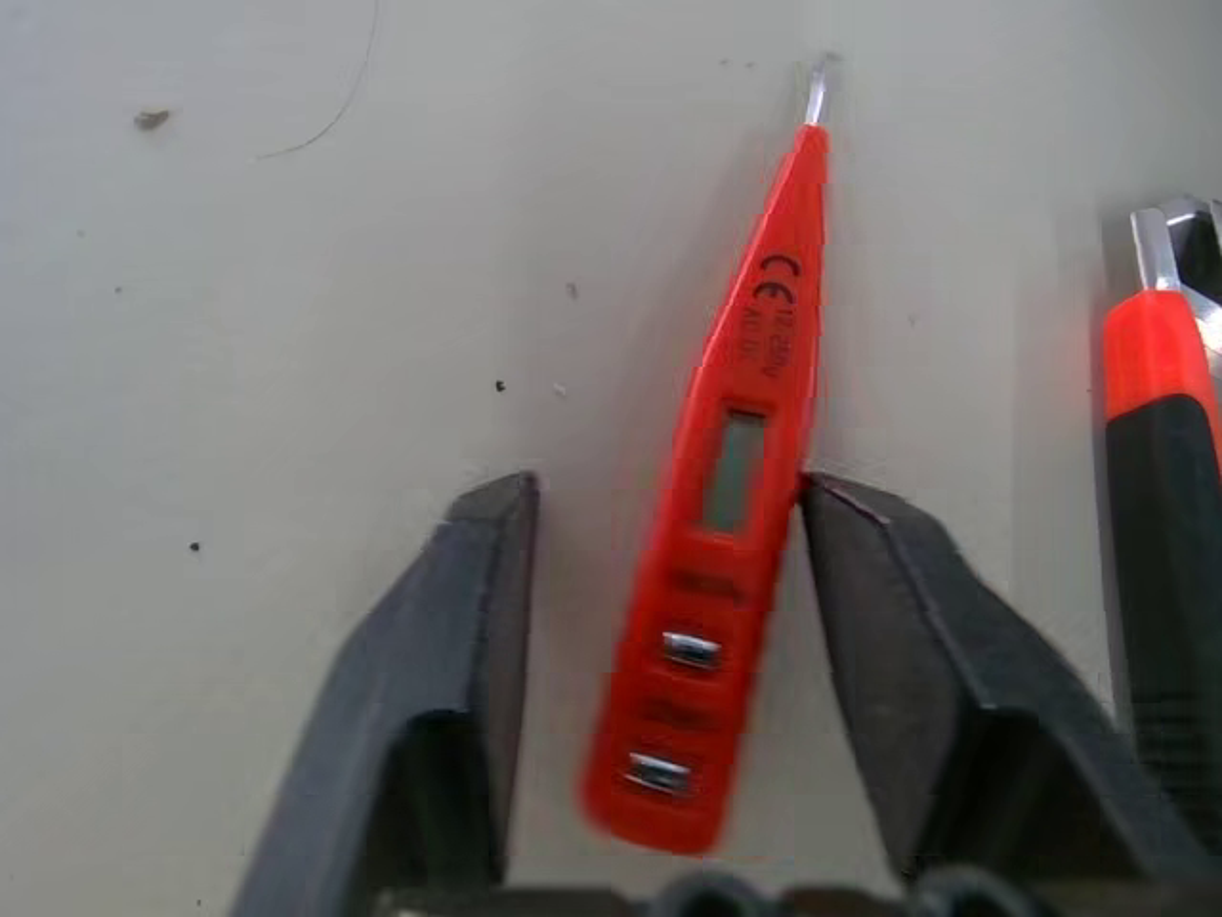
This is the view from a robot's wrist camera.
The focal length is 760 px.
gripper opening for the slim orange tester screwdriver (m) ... 0.017
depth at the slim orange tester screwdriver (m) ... 0.091
